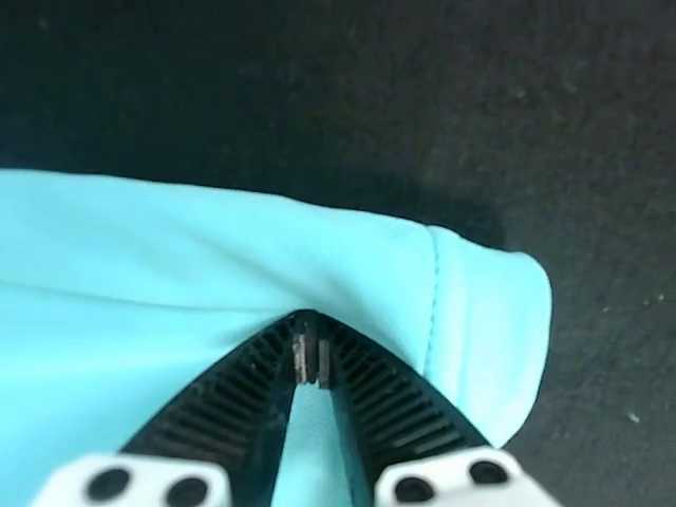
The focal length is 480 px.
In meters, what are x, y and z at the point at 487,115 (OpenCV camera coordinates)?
(0.039, -0.033, 0.121)

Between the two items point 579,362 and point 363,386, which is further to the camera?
point 579,362

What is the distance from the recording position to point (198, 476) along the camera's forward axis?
7.4cm

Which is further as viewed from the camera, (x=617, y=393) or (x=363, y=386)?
(x=617, y=393)

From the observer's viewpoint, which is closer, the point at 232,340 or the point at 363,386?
the point at 363,386

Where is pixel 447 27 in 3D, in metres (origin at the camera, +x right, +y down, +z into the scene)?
(0.027, -0.052, 0.115)

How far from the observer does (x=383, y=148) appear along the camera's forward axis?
0.125 metres

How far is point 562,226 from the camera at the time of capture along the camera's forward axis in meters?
0.130

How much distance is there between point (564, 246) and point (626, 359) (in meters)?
0.042

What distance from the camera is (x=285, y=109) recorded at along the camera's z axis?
0.123 m

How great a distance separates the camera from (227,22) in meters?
0.117

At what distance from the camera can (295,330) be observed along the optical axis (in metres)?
0.121

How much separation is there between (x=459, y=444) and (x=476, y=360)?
4.7cm

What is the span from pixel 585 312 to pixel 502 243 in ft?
0.110

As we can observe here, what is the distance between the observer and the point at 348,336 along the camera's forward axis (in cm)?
11.6

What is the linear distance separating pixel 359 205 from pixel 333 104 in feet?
0.089

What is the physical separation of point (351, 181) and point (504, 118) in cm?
4.2

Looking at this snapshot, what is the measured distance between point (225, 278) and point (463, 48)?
8.5 centimetres

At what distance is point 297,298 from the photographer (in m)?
0.133

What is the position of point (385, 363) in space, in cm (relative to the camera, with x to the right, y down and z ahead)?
(1.2, 2.6, 10.5)

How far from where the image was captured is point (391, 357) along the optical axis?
107mm
